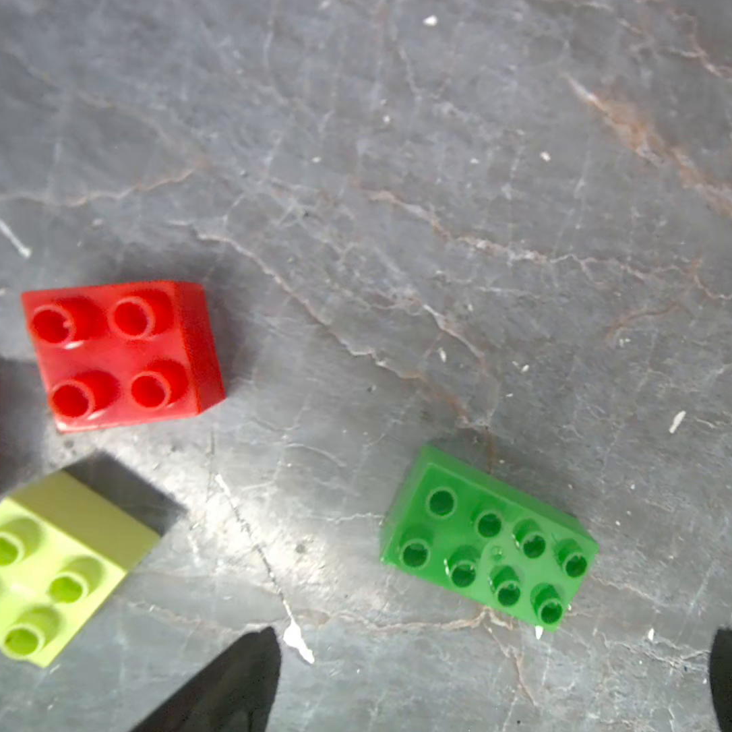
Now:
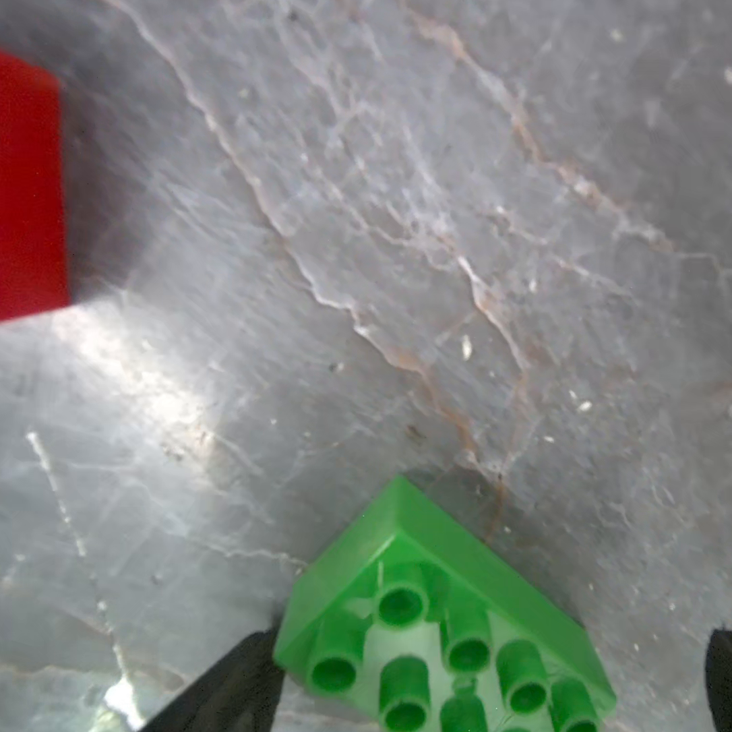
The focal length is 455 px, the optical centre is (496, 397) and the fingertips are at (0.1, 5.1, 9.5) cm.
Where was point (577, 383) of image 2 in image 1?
[516, 356]
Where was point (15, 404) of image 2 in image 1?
[207, 460]
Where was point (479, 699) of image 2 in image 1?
[509, 565]
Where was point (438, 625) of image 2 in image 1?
[468, 514]
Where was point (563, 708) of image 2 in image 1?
[562, 553]
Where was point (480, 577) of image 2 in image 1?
[488, 484]
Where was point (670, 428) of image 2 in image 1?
[585, 365]
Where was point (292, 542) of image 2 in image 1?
[372, 504]
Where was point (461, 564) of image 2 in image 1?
[474, 477]
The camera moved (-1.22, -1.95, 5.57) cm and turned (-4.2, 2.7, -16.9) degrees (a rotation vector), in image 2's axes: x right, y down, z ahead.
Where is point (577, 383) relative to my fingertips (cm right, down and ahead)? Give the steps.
Same point in image 1: (516, 356)
Lens distortion: small
Without the rotation = (516, 356) rotated by (4.2, -2.7, 16.9) degrees = (511, 327)
Disparity in x = 511 - 577 = -66 px
Pixels from centre = 511 - 496 = 15 px
Depth = (focal length * move right - pixels from centre * move ahead) / disparity = (455 * (-1.22) - 15 * 5.57) / (-66) = (-555.1 - 83.55) / (-66) = -638.65 / (-66) = 9.7 cm
Right of the camera = (x - centre x) * depth / focal length = (577 - 496) * 9.7 / 455 = 1.7 cm
Down from the camera = (y - centre y) * depth / focal length = (383 - 397) * 9.7 / 455 = -0.3 cm
Offset = (right, down, depth) - fingertips = (1.7, -0.3, 9.7) - (0.1, 5.1, 9.5) = (1.6, -5.4, 0.2) cm
Would the fingertips close on that exact spot? no
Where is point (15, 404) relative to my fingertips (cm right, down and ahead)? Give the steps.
Same point in image 1: (207, 460)
Lens distortion: small
Without the rotation = (207, 460) rotated by (4.2, -2.7, 16.9) degrees = (175, 336)
Disparity in x = 175 - 15 = 160 px
Pixels from centre = 175 - 496 = -321 px
Depth = (focal length * move right - pixels from centre * move ahead) / disparity = (455 * (-1.22) - (-321) * 5.57) / 160 = (-555.1 - (-1787.97)) / 160 = 1232.87 / 160 = 7.7 cm
Right of the camera = (x - centre x) * depth / focal length = (15 - 496) * 7.7 / 455 = -8.1 cm
Down from the camera = (y - centre y) * depth / focal length = (404 - 397) * 7.7 / 455 = 0.1 cm
Offset = (right, down, depth) - fingertips = (-8.1, 0.1, 7.7) - (0.1, 5.1, 9.5) = (-8.2, -5.0, -1.8) cm
Would the fingertips close on that exact spot? no
